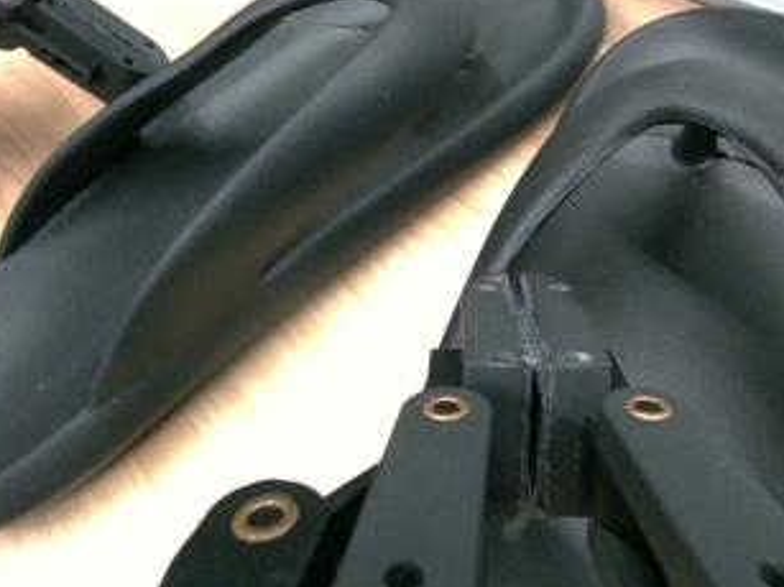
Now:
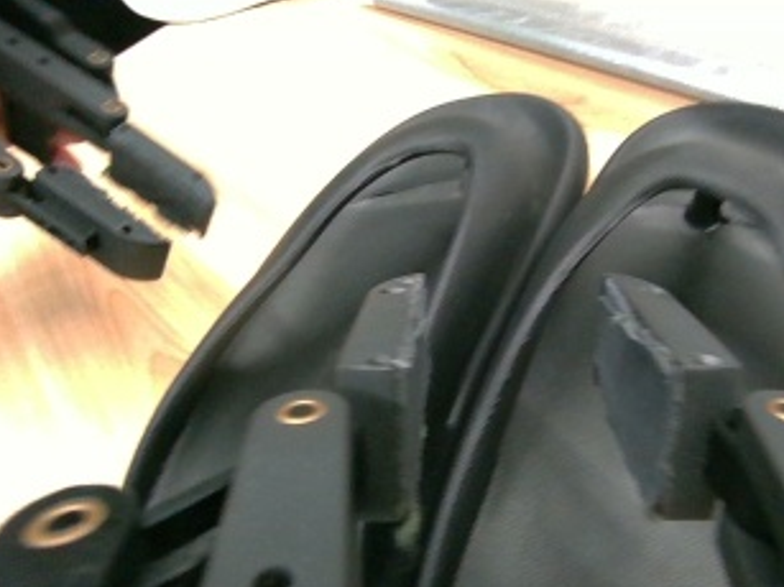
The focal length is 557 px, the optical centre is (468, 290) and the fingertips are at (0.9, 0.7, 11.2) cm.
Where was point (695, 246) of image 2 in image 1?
[684, 186]
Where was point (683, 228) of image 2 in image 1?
[670, 164]
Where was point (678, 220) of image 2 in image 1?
[664, 155]
